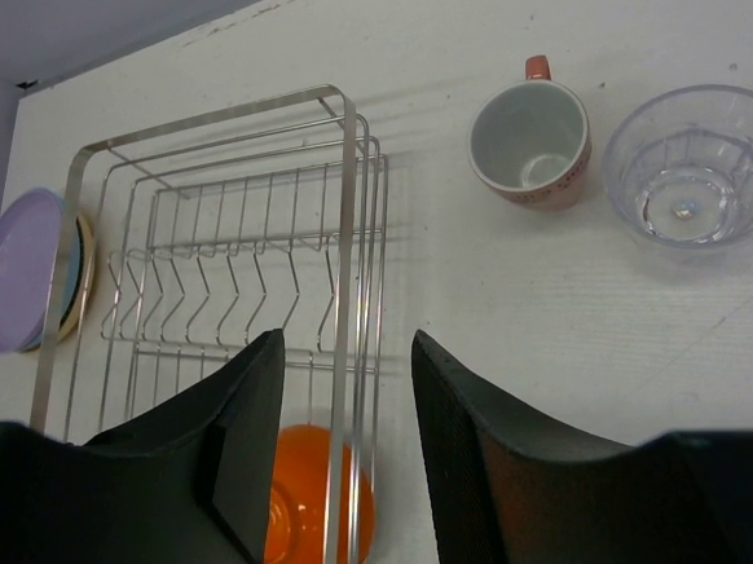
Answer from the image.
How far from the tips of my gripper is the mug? Something like 25.8 cm.
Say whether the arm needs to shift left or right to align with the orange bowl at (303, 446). Confirmed: left.
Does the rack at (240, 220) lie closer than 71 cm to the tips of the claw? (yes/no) Yes.
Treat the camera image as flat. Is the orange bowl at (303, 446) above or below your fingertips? In the camera image, the orange bowl at (303, 446) is below the fingertips.
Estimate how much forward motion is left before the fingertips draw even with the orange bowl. About 4.7 cm along the axis.
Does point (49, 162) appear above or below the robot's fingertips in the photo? In the photo, point (49, 162) is above the robot's fingertips.
